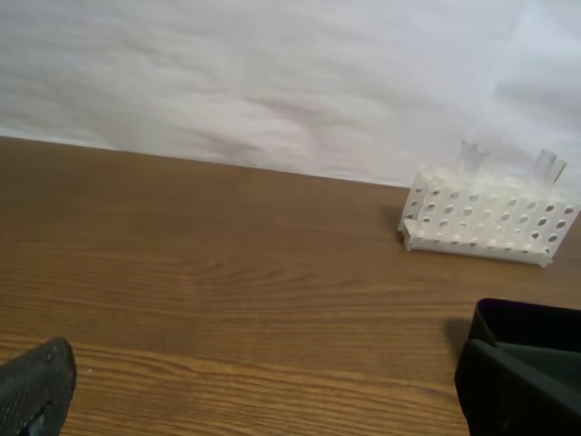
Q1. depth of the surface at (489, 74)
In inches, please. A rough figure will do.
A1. Estimated at 23in.

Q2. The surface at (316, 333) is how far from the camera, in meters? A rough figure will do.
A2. The camera is 0.34m from the surface at (316, 333).

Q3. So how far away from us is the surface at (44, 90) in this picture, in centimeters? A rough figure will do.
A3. It's about 58cm away.

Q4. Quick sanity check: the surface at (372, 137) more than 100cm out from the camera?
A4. No

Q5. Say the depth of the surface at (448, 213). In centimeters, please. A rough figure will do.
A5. It's 46cm away.

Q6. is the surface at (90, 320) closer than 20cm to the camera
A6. No

